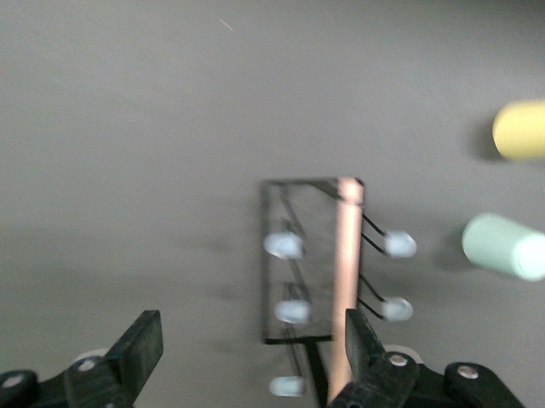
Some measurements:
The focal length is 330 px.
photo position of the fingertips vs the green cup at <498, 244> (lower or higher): lower
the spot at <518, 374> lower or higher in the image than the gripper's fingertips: lower
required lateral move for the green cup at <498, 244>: right
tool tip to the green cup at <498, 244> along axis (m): 0.245
